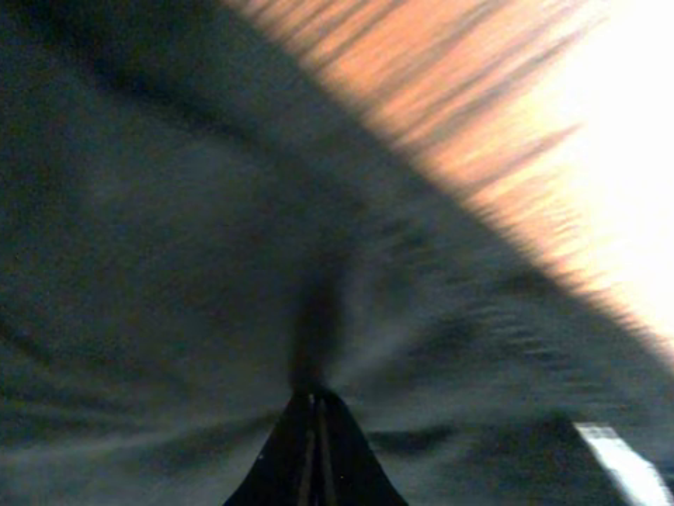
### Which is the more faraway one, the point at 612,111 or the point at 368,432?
point at 368,432

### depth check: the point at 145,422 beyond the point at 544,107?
yes

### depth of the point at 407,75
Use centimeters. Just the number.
6.5

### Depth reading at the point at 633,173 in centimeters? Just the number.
6.8

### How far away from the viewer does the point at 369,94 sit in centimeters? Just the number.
6.8

